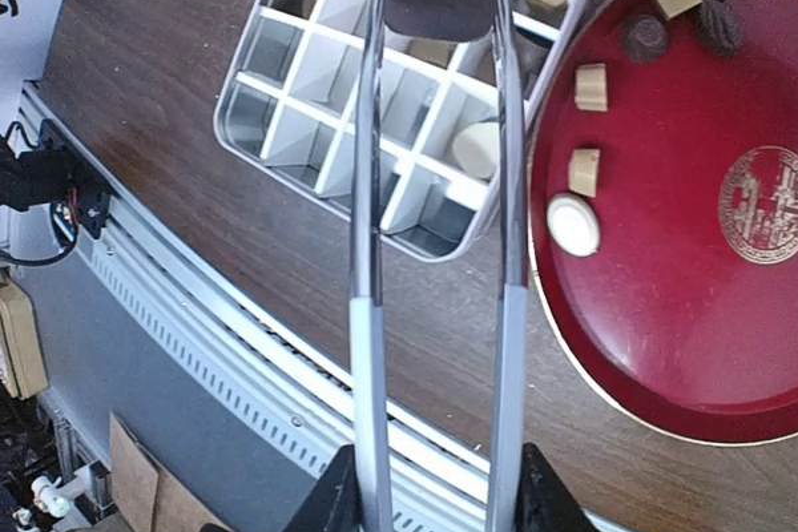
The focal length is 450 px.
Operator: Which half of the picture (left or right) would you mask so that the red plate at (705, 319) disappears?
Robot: Right.
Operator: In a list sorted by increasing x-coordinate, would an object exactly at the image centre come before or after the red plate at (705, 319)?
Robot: Before.
